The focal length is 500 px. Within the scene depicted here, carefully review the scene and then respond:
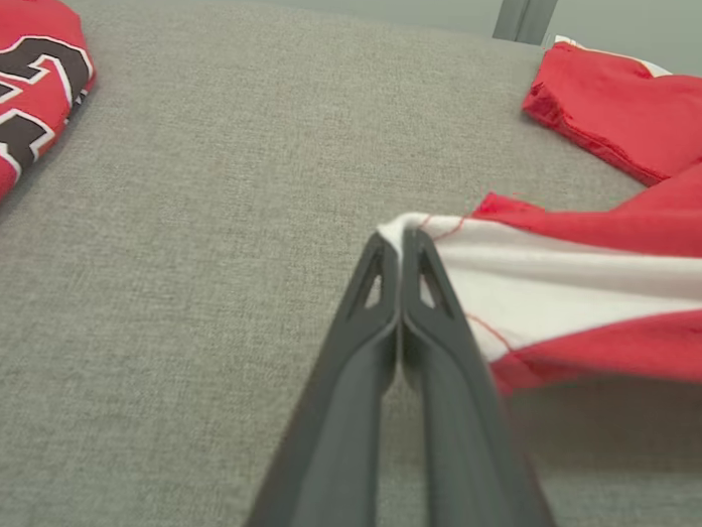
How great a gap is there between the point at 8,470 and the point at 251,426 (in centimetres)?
6.5

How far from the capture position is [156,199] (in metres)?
0.206

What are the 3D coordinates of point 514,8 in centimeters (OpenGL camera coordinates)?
(22.5, 35.2, -63.6)

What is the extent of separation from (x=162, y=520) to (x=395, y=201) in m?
0.143

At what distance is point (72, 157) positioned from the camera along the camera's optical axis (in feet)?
0.717

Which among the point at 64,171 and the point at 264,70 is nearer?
the point at 64,171

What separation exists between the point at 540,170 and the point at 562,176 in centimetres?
1.1

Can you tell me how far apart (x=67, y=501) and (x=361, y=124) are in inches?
7.74

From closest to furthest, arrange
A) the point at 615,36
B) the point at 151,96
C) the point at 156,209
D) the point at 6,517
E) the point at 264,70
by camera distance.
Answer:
1. the point at 6,517
2. the point at 156,209
3. the point at 151,96
4. the point at 264,70
5. the point at 615,36

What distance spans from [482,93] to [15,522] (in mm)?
290

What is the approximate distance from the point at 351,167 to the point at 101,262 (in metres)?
0.111

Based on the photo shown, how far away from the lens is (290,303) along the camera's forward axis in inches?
7.08

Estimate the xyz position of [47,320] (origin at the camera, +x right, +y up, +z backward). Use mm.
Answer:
(-99, -19, -168)

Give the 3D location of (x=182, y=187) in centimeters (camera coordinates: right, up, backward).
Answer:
(-7.1, 3.2, -21.2)

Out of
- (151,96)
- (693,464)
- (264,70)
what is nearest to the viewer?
(693,464)

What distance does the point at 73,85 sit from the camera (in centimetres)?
23.4

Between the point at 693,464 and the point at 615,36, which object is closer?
the point at 693,464

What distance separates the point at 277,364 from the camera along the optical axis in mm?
166

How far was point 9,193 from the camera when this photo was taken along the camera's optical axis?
0.659ft

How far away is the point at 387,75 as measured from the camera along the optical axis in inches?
11.74

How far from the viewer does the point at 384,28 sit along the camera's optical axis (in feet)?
1.192

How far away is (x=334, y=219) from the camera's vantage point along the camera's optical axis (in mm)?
207

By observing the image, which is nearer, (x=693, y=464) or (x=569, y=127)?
(x=693, y=464)
